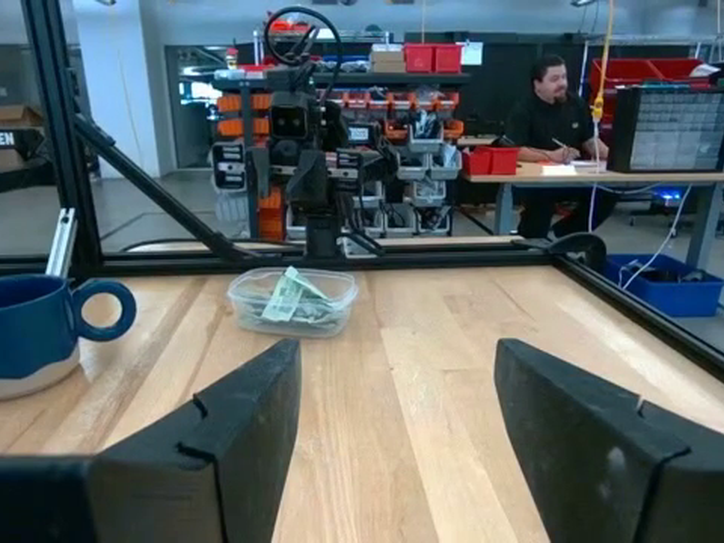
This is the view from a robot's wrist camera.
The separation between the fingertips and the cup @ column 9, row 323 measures 43 centimeters.
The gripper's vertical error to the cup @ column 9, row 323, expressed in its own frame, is 13 centimeters down.
